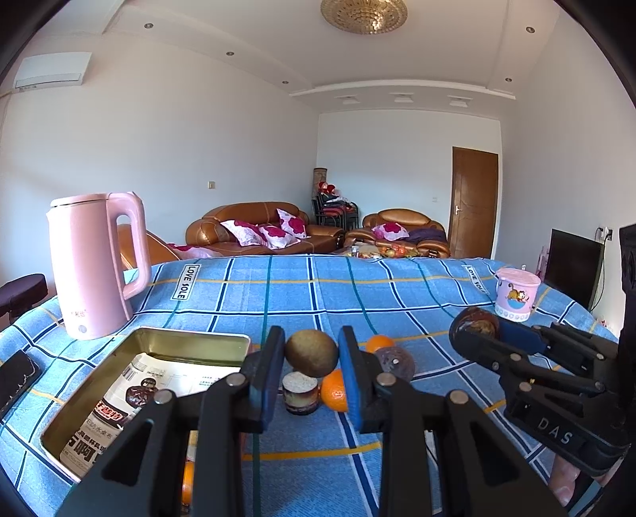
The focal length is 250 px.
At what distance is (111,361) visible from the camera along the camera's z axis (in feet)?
0.57

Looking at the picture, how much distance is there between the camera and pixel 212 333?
0.770 feet

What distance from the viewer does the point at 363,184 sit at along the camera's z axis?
414.6cm

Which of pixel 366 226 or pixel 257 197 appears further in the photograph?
pixel 366 226

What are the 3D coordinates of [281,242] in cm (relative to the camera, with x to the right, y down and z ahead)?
(-31.9, -31.7, 257.8)

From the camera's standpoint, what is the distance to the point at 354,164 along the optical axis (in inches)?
163.08

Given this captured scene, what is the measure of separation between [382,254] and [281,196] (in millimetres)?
2223

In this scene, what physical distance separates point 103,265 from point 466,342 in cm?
43.5

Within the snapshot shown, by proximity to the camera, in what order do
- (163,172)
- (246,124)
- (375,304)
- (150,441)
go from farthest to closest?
1. (246,124)
2. (163,172)
3. (375,304)
4. (150,441)

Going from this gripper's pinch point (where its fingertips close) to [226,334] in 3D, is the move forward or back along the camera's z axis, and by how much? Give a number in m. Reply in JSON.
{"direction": "forward", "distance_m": 0.104}

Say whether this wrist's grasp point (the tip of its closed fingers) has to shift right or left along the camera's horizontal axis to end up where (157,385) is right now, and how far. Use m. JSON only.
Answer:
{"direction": "left", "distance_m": 0.164}

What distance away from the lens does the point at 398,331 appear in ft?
1.09

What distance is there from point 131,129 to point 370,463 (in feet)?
8.67

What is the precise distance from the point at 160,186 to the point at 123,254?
149.2 cm

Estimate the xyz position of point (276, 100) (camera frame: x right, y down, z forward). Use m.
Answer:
(-0.546, -2.711, 3.111)

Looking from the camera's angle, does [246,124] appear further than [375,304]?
Yes

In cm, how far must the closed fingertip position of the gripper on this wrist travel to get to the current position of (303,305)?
25.7

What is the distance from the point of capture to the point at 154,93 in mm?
1549

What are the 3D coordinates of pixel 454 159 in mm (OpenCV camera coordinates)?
(2480, -1944, 3330)

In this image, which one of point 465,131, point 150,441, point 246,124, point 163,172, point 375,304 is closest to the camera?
point 150,441

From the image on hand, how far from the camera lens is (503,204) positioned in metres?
3.05

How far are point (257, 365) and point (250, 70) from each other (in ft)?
12.42

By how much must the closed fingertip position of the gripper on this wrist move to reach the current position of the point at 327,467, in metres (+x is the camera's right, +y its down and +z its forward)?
(0.013, 0.111, 0.009)

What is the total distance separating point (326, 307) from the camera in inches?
15.08

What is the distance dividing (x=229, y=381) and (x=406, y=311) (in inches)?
14.33

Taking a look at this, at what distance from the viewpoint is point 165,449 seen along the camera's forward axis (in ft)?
0.15

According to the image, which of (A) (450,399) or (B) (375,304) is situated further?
(B) (375,304)
